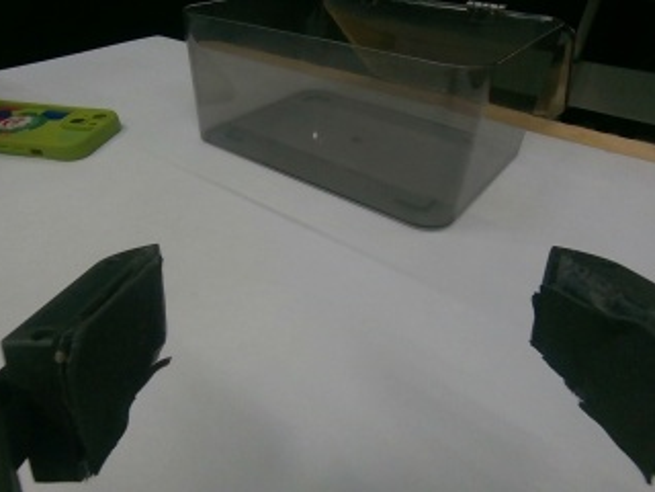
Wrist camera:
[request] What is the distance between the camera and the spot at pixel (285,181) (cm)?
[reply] 31.8 cm.
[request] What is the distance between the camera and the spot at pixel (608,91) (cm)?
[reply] 145.2 cm.
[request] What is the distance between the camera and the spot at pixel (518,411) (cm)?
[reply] 18.3 cm.
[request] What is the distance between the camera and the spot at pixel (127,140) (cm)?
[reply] 36.3 cm.
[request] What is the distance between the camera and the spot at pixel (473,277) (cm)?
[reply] 24.6 cm.
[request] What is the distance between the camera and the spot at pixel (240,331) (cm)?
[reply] 20.7 cm.
